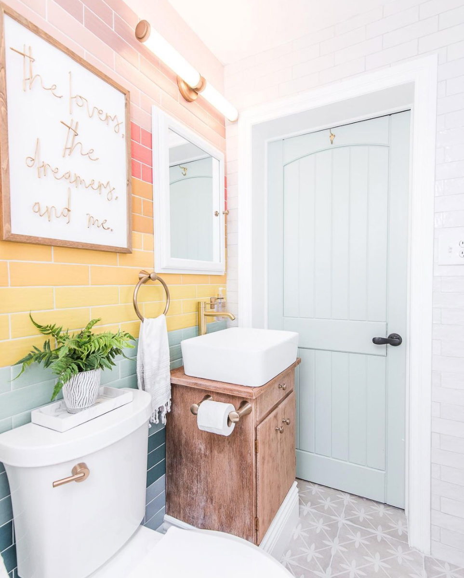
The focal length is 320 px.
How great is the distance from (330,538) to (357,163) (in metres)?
1.84

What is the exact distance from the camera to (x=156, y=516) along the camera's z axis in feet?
4.48

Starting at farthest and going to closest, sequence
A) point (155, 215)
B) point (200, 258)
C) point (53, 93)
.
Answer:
point (200, 258) → point (155, 215) → point (53, 93)

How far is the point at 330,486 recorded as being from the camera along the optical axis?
1833 mm

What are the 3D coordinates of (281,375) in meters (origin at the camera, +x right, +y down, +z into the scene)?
(0.21, 0.36, 1.37)

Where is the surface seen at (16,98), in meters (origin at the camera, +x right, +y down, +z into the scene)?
(-0.57, -0.51, 0.87)

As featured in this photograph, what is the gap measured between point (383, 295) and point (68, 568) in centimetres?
163

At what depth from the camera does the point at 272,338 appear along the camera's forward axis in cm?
142

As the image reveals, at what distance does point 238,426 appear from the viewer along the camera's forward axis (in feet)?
3.96

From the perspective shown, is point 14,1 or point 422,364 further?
point 422,364

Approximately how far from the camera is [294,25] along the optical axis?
5.13 ft

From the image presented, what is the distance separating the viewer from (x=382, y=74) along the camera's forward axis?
146 centimetres

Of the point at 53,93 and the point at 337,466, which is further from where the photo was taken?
the point at 337,466

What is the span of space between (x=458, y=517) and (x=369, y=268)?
1.14 metres

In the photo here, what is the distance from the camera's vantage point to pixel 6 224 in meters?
0.84

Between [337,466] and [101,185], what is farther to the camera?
[337,466]

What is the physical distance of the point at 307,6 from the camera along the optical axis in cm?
146

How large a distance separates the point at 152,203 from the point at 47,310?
0.61m

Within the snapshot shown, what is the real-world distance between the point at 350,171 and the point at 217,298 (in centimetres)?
100

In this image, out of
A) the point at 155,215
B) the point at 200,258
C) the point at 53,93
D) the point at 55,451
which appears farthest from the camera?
the point at 200,258

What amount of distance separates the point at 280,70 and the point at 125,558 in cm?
214

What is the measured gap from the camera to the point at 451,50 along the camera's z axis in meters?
1.33

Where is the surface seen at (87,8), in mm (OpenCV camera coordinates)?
(-473, -921, 1066)
